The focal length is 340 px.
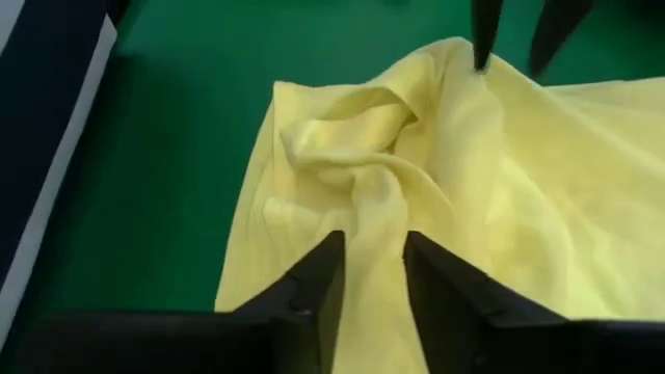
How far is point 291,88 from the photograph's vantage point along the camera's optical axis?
26.6 cm

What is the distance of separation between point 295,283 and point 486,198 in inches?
5.46

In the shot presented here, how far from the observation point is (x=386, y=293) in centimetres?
17.1

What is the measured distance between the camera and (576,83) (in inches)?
9.35

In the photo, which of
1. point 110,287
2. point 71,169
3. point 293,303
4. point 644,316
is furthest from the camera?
point 71,169

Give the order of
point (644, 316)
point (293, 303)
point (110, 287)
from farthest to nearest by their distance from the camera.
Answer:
point (110, 287) > point (644, 316) > point (293, 303)

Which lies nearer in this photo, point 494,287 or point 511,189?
point 494,287

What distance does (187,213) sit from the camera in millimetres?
240

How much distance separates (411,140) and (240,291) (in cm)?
14.2

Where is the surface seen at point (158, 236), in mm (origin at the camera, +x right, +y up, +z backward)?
(-125, -32, -236)

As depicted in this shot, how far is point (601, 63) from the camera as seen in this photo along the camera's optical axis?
24.1 cm

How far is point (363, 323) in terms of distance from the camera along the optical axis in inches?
6.61

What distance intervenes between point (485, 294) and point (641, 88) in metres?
0.247

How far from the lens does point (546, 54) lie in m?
0.170

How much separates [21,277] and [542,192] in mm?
325

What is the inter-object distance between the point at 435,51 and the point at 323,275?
183 millimetres

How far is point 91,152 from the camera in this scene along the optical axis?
10.94 inches

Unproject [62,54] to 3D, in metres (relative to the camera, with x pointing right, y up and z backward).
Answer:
(-0.194, 0.097, -0.237)

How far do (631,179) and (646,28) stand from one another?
0.470 ft

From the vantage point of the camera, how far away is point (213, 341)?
0.036 metres

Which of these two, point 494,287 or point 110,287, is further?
point 110,287

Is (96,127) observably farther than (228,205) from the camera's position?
Yes

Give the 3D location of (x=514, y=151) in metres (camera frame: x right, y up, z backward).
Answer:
(0.111, 0.024, -0.208)
